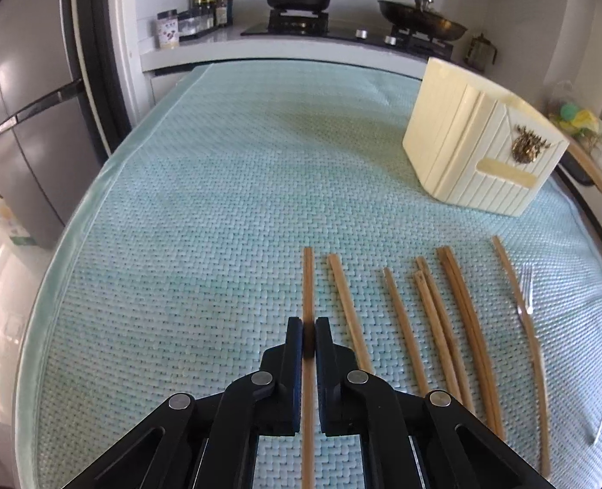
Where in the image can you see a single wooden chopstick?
[308,274]

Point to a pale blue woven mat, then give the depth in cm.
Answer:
(221, 196), 22.7 cm

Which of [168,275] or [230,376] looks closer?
[230,376]

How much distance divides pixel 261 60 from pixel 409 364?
677mm

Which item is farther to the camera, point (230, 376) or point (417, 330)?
point (417, 330)

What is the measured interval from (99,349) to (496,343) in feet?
0.959

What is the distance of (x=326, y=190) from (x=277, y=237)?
0.072m

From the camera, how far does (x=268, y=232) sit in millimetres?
206

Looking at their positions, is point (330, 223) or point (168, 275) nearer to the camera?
point (168, 275)

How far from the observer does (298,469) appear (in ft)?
0.348

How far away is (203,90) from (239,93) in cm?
7.4

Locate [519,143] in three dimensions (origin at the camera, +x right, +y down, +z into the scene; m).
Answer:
(0.201, -0.097, 0.172)

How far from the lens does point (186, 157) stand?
10.24 inches

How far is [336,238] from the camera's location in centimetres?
20.6

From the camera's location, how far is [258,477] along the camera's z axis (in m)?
0.101

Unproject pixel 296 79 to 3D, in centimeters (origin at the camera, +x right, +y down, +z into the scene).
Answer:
(-0.9, -31.3, 43.9)

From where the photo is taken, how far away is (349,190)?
0.801ft

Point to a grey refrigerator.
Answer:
(19,115)

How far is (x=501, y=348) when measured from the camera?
6.01 inches

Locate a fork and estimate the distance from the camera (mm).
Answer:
(525, 291), 187 mm

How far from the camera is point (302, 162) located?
0.265 metres
